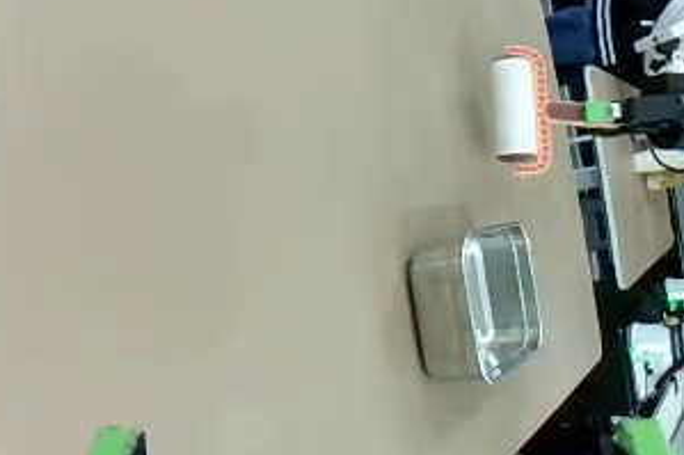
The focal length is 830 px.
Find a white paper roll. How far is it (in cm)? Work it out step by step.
Location: (513, 74)
Endpoints: (515, 58), (515, 161)
Span in pixels = 161 − 58 = 103 px
Real span ≈ 10.5 cm
Depth = focal length × real span ÷ span in pixels = 830 × 10.5 ÷ 103 = 84.6 cm
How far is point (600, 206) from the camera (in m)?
2.122
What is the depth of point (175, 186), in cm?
43.9
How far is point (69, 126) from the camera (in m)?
0.376
